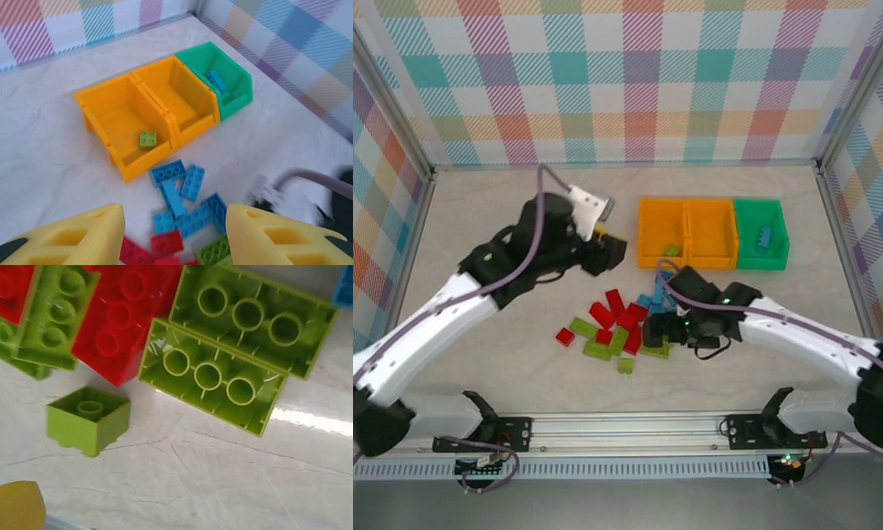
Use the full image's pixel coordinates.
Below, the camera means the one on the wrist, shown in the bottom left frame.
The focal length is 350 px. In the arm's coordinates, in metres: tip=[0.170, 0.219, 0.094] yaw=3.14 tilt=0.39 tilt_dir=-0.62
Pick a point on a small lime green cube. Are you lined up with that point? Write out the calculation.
Small lime green cube: at (88, 417)
Going straight down, the gripper lands at: (262, 412)
Gap right in the picture: about -0.087 m
Gap up in the picture: about -0.010 m
Picture right, in the arm's axes = (cos(yaw), sin(yaw)) = (cos(3.14), sin(3.14)) = (-1.000, 0.002)
Picture up, in the arm's axes = (-sin(yaw), cos(yaw)) = (-0.002, -1.000)
Move = gap right * picture right + gap up * picture up = -0.087 * (-1.000, 0.002) + (-0.010) * (-0.002, -1.000) = (0.087, 0.010) m
Target = tip + move = (0.170, 0.219) + (0.087, 0.010) = (0.257, 0.229) m
Length of the move = sqrt(0.087^2 + 0.010^2) = 0.088 m
Lined up (within 0.02 m)? 0.088 >= 0.02, so no
